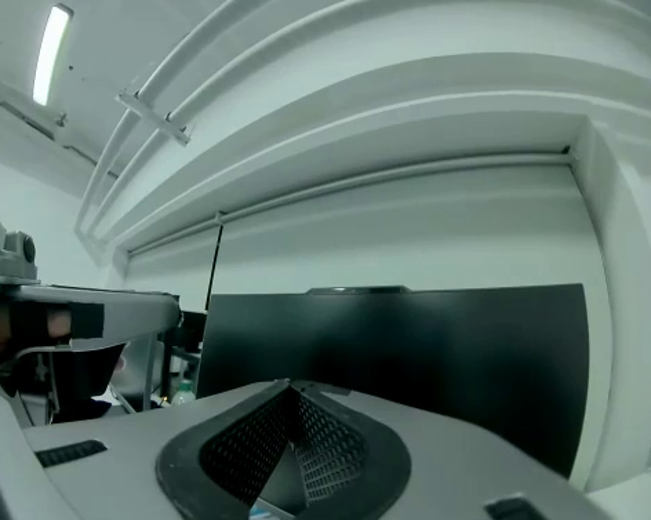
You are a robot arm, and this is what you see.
<question>Check which of the spot at pixel (284,124) and the spot at pixel (164,151) is farther from the camera. Reply in plain English.</question>
<answer>That would be the spot at pixel (164,151).</answer>
<question>Is the spot at pixel (352,217) less than 37 cm away from where the picture was taken?</question>
<answer>No.</answer>
<question>Tell me if the spot at pixel (344,319) is farther away than the spot at pixel (120,240).</question>
<answer>No.</answer>
<question>I want to know how far the spot at pixel (366,251) is from the camera. Reply in plain English.</question>
<answer>76.2 cm, roughly.</answer>
<question>What's the depth to the spot at pixel (133,378)? Reply in plain English.</question>
<answer>Somewhere near 31.8 cm.</answer>
